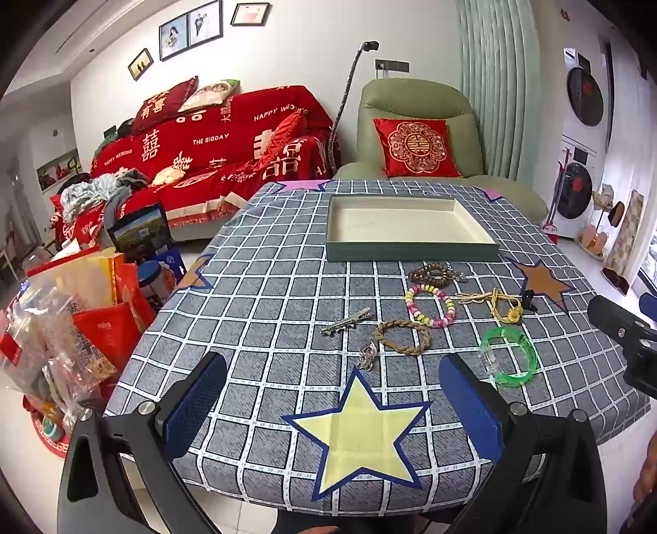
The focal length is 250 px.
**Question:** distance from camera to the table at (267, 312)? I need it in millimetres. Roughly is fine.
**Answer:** 306 mm

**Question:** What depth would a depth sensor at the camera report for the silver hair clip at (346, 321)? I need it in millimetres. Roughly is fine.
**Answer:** 286 mm

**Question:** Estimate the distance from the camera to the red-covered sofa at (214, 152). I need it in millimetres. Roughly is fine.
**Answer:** 1511 mm

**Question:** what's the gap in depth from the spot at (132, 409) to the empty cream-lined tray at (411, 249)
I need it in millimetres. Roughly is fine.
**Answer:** 176 mm

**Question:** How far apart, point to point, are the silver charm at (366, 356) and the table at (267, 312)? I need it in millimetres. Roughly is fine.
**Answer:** 134 mm

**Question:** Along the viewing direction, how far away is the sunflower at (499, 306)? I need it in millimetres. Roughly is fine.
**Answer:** 288 mm

